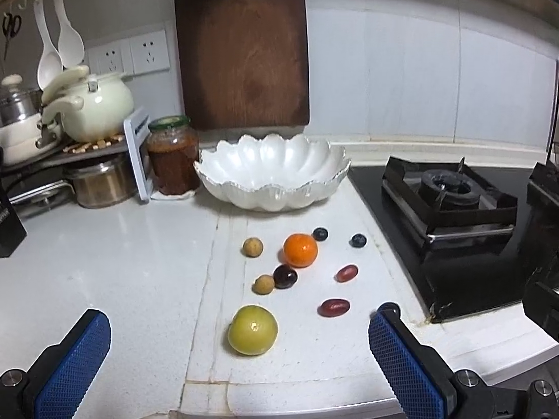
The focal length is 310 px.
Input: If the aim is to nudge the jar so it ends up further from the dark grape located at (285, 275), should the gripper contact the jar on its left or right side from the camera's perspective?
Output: right
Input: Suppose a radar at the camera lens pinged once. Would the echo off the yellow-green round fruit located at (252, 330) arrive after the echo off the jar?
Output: no
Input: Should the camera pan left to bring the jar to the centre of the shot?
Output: yes
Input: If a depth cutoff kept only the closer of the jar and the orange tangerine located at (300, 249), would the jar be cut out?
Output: yes
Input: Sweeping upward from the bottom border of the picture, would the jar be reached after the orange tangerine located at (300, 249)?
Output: yes
